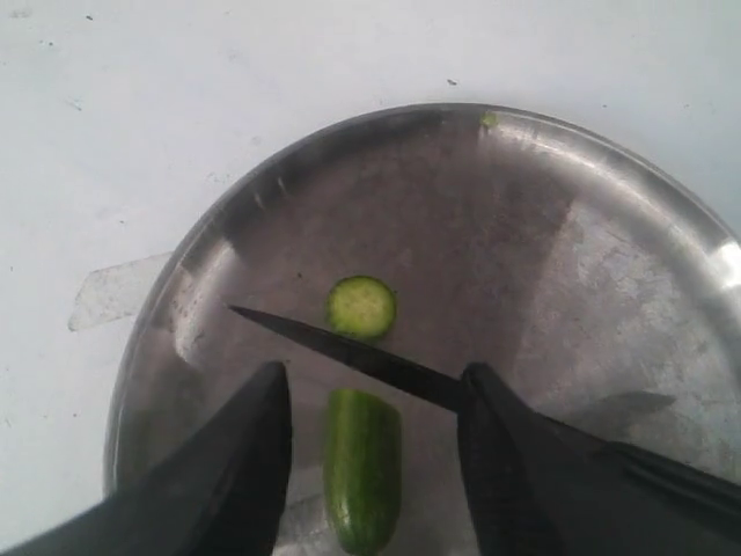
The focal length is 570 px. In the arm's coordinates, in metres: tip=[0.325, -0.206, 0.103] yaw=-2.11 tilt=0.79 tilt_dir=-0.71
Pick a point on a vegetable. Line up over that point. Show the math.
Vegetable: at (362, 463)
Where the gripper would land: (340, 436)
Error right in the picture ≈ 0.007 m
Error up in the picture ≈ -0.009 m
Picture right, in the arm's axes = (cos(yaw), sin(yaw)) = (cos(-2.11), sin(-2.11)) = (-0.513, -0.858)
Picture up, in the arm's axes = (-sin(yaw), cos(yaw)) = (0.858, -0.513)
Move = error right × picture right + error up × picture up = 0.007 × (-0.513, -0.858) + (-0.009) × (0.858, -0.513) = (-0.011, -0.001) m
Target = tip + move = (0.325, -0.206) + (-0.011, -0.001) = (0.314, -0.207) m
Length of the move = √((-0.011)² + (-0.001)²) = 0.011 m
Already lined up (within 0.02 m)? 0.011 < 0.02, so yes
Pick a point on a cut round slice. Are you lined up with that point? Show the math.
Cut round slice: at (362, 305)
Where the gripper would land: (340, 436)
Error right in the picture ≈ 0.007 m
Error up in the picture ≈ 0.044 m
Picture right, in the arm's axes = (cos(yaw), sin(yaw)) = (cos(-2.11), sin(-2.11)) = (-0.513, -0.858)
Picture up, in the arm's axes = (-sin(yaw), cos(yaw)) = (0.858, -0.513)
Move = error right × picture right + error up × picture up = 0.007 × (-0.513, -0.858) + 0.044 × (0.858, -0.513) = (0.034, -0.029) m
Target = tip + move = (0.325, -0.206) + (0.034, -0.029) = (0.359, -0.235) m
Length of the move = √(0.034² + (-0.029)²) = 0.045 m
Lined up (within 0.02 m)? 0.045 ≥ 0.02, so no
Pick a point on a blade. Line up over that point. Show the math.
Blade: at (347, 351)
Where the gripper would land: (340, 436)
Error right in the picture ≈ 0.005 m
Error up in the picture ≈ 0.031 m
Picture right, in the arm's axes = (cos(yaw), sin(yaw)) = (cos(-2.11), sin(-2.11)) = (-0.513, -0.858)
Picture up, in the arm's axes = (-sin(yaw), cos(yaw)) = (0.858, -0.513)
Move = error right × picture right + error up × picture up = 0.005 × (-0.513, -0.858) + 0.031 × (0.858, -0.513) = (0.024, -0.020) m
Target = tip + move = (0.325, -0.206) + (0.024, -0.020) = (0.349, -0.226) m
Length of the move = √(0.024² + (-0.020)²) = 0.031 m
Already lined up (within 0.02 m)? 0.031 ≥ 0.02, so no
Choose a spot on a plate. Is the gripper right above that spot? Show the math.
Plate: at (625, 268)
Where the gripper would land: (340, 436)
Error right in the picture ≈ 0.121 m
Error up in the picture ≈ 0.071 m
Picture right, in the arm's axes = (cos(yaw), sin(yaw)) = (cos(-2.11), sin(-2.11)) = (-0.513, -0.858)
Picture up, in the arm's axes = (-sin(yaw), cos(yaw)) = (0.858, -0.513)
Move = error right × picture right + error up × picture up = 0.121 × (-0.513, -0.858) + 0.071 × (0.858, -0.513) = (-0.001, -0.140) m
Target = tip + move = (0.325, -0.206) + (-0.001, -0.140) = (0.324, -0.346) m
Length of the move = √((-0.001)² + (-0.140)²) = 0.140 m
Lined up (within 0.02 m)? 0.140 ≥ 0.02, so no
